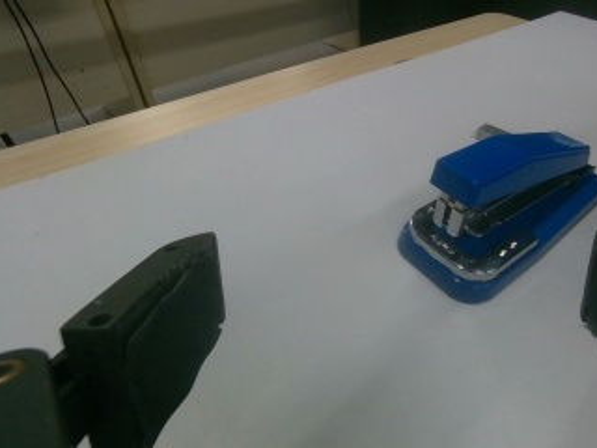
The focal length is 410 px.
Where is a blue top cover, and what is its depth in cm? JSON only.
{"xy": [510, 163], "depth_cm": 17.7}
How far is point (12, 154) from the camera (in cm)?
30.8
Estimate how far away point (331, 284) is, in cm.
19.6
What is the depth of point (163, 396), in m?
0.067
